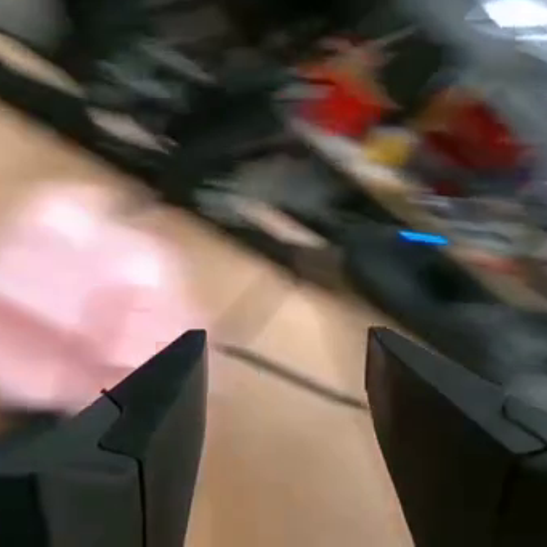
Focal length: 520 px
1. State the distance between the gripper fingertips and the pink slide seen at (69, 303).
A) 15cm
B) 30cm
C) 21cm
B
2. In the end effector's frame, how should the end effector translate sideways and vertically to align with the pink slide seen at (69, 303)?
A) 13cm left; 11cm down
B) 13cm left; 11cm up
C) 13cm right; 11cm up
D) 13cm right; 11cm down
A
